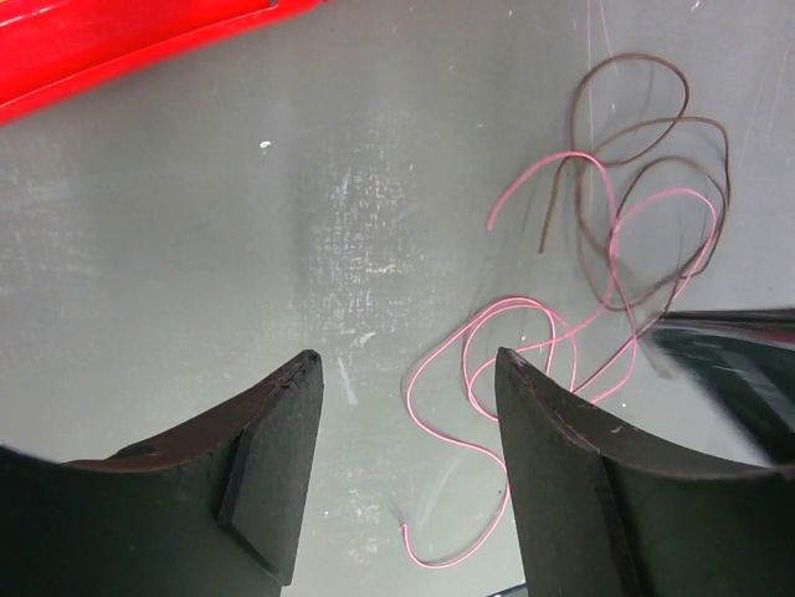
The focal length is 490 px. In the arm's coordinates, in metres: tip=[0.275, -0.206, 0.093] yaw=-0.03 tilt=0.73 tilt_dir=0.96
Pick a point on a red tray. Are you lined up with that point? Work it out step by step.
Red tray: at (62, 46)
Spot straight below the gripper: (331, 298)
Error right in the image: about -0.080 m
Error up in the image: about 0.090 m
Image right, in the arm's axes = (cos(yaw), sin(yaw)) = (cos(-0.03), sin(-0.03)) = (1.000, -0.030)
Image up, in the arm's axes = (-sin(yaw), cos(yaw)) = (0.030, 1.000)
Move = error right * image right + error up * image up = -0.080 * (1.000, -0.030) + 0.090 * (0.030, 1.000) = (-0.077, 0.092) m
New position = tip + move = (0.275, -0.206) + (-0.077, 0.092) = (0.198, -0.114) m
Length of the move = sqrt((-0.077)^2 + 0.092^2) = 0.120 m
Lined up (within 0.02 m)? 0.120 >= 0.02, so no
